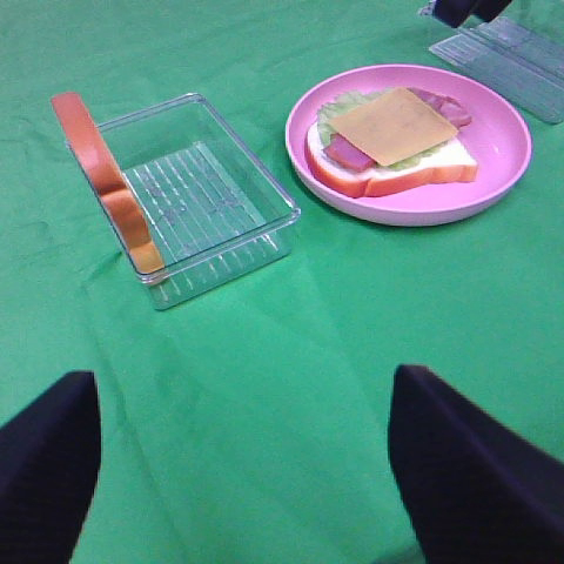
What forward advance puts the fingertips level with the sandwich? about 15.8 in
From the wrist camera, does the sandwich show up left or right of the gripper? right
